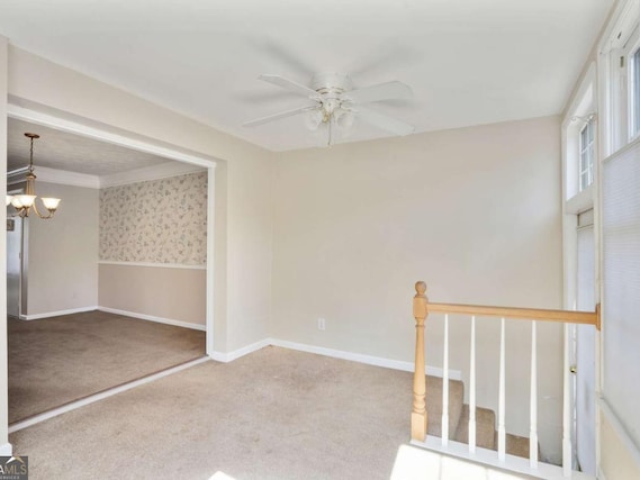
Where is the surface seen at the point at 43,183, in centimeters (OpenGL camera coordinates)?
(-428, 87, -547)

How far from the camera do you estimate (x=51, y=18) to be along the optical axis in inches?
71.5

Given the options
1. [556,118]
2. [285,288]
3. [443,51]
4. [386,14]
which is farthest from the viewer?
[285,288]

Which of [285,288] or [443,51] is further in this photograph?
[285,288]

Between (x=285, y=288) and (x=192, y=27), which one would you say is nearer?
(x=192, y=27)

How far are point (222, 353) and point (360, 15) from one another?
3.24 meters

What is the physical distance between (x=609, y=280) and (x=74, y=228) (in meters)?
6.91

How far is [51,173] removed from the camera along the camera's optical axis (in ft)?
18.1

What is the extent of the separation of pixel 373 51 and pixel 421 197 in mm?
1715

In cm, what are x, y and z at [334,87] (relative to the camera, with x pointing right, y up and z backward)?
(9, 96, -225)

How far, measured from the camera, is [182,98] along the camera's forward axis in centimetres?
277

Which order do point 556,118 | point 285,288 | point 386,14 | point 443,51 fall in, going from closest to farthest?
point 386,14 → point 443,51 → point 556,118 → point 285,288

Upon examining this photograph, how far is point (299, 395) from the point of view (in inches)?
115

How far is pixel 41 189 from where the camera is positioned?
546cm

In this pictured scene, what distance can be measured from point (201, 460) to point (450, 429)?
1.67 meters

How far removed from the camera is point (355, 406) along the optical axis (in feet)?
9.01

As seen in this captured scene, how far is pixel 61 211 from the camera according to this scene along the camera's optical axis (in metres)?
5.72

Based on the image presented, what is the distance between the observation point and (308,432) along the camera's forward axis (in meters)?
2.37

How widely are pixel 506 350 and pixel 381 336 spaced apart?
1.13m

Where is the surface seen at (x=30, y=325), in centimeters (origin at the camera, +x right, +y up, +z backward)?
(-414, -122, -505)

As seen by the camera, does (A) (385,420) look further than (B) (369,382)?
No

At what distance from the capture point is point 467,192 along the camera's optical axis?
3.29m

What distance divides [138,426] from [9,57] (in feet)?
7.84
